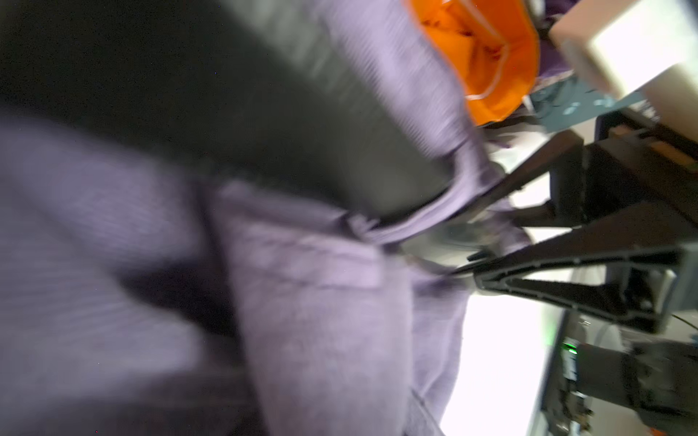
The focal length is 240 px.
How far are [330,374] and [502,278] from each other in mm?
105

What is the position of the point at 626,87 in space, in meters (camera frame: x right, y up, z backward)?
(0.115, 0.049, -0.100)

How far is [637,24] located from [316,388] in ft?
0.56

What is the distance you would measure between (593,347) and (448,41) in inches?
16.89

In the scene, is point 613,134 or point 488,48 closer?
point 613,134

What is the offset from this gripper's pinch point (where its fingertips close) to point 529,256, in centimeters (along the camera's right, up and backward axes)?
(9.2, 3.0, -2.9)

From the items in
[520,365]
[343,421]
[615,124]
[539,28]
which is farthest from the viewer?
[520,365]

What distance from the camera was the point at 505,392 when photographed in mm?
277

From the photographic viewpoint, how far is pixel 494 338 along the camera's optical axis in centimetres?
28.0

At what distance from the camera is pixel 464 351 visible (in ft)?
0.80

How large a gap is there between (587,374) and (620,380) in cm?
3.1

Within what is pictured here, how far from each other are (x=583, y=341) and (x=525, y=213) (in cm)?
34.4

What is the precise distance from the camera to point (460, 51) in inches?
11.64

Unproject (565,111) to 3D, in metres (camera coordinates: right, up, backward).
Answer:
(0.432, 0.189, -0.484)

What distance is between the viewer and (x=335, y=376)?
0.07 metres

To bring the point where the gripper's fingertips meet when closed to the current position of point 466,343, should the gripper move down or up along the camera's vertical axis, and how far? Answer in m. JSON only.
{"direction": "down", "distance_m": 0.073}

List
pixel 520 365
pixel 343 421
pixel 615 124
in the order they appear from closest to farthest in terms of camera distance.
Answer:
1. pixel 343 421
2. pixel 615 124
3. pixel 520 365

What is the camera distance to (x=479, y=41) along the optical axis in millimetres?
306

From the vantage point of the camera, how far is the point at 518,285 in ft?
0.45

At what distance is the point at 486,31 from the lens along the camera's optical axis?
0.29m

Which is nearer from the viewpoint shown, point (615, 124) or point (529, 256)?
point (529, 256)

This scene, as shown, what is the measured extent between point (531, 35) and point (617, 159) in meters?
0.21

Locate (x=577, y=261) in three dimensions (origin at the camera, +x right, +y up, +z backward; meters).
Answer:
(0.105, -0.020, -0.112)

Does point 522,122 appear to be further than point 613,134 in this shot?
Yes

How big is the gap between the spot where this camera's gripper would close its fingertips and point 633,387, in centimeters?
42.1

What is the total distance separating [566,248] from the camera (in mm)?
115
